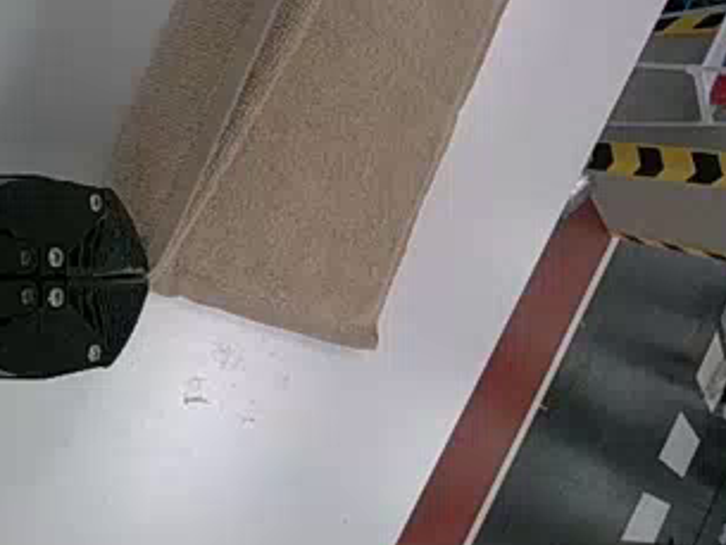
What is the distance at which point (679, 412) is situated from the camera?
570.1cm

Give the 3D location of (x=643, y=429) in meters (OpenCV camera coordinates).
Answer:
(2.525, 1.421, 4.866)

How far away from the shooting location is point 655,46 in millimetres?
2290

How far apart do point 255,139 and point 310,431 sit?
0.736ft

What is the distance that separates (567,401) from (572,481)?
3.101ft

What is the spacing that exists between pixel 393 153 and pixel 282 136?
0.10 m

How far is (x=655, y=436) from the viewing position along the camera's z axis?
526.1cm

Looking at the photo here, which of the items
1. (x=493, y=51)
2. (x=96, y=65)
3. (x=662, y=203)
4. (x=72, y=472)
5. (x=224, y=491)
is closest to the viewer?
(x=96, y=65)

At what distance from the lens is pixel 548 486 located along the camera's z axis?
348.1 cm

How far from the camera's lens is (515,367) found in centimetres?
259.7

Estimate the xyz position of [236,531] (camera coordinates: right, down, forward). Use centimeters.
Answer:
(-9.1, 18.7, 36.4)

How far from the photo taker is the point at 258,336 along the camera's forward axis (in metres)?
0.33

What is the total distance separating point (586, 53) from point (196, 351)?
18.32 inches

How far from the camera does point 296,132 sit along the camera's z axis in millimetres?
304

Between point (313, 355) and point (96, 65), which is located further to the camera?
point (313, 355)

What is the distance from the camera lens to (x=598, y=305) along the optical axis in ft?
10.36

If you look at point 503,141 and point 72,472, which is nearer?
point 72,472

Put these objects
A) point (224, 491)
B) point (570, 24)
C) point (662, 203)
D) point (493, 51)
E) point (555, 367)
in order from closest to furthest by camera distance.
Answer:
point (224, 491) → point (493, 51) → point (570, 24) → point (662, 203) → point (555, 367)

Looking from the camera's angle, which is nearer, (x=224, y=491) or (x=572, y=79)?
(x=224, y=491)

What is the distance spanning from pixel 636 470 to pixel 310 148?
5.83 m

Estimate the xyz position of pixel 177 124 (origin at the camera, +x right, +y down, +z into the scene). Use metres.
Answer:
(-0.092, -0.073, 0.247)

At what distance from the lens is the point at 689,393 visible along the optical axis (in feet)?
19.09

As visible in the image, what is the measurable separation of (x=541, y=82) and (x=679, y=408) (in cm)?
621.6
